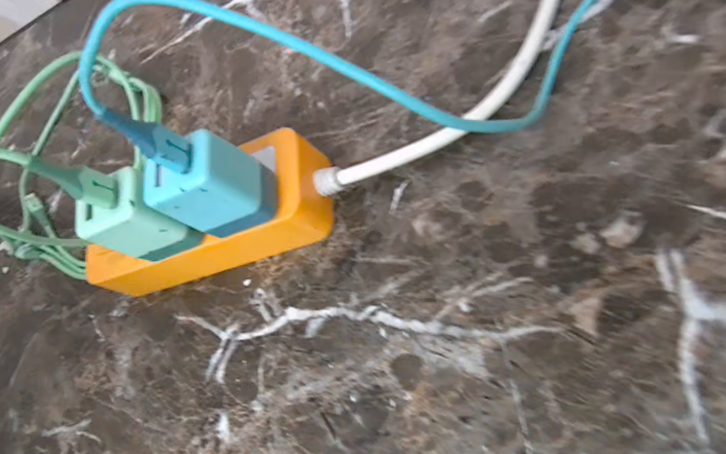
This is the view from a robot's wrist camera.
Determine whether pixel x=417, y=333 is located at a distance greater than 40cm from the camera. No.
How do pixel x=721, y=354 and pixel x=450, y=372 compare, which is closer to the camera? pixel x=721, y=354
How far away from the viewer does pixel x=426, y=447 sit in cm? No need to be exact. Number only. 22
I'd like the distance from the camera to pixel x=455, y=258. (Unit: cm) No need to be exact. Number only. 24
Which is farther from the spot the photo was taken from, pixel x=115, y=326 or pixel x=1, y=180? pixel x=1, y=180
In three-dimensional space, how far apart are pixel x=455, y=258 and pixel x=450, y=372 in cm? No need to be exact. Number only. 5
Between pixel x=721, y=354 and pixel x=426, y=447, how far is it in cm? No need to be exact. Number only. 12
